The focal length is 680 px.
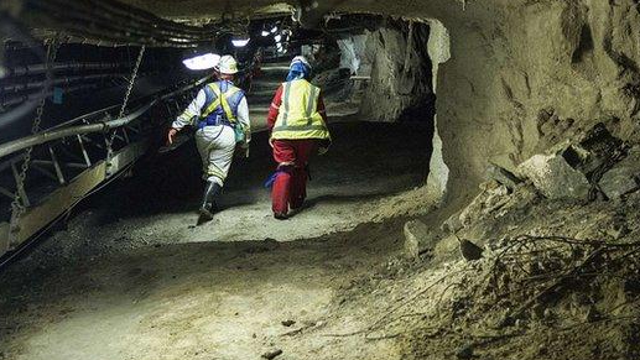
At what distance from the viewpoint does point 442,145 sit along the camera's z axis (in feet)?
25.5

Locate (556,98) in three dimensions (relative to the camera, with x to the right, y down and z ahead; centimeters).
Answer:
(205, -71, 570)

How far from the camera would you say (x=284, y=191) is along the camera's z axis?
889 centimetres

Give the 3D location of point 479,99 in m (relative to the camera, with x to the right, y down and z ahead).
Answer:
(1.70, -0.86, 7.04)

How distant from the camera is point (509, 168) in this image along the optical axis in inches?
244

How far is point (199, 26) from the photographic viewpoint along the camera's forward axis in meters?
7.74

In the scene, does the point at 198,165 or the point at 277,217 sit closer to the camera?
the point at 277,217

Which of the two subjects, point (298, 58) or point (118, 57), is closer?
point (298, 58)

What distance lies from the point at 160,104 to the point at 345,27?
4.67 meters

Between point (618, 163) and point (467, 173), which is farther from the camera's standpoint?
point (467, 173)

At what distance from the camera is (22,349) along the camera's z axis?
5.12 metres

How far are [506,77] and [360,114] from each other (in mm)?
13345

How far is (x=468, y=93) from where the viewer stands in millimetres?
7231

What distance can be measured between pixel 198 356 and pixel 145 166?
9.25m

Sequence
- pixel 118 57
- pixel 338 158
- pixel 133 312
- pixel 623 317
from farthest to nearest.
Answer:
pixel 118 57 > pixel 338 158 > pixel 133 312 > pixel 623 317

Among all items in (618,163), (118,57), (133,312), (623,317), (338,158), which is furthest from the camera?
(118,57)

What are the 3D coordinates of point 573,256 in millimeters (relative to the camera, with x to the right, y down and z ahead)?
(1551, 466, 4076)

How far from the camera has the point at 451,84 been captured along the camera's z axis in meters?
7.49

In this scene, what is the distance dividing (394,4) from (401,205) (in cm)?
275

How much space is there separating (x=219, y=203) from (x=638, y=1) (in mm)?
6786

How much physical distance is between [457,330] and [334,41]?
23505mm

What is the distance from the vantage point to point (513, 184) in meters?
5.76

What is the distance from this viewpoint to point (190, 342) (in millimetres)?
4920
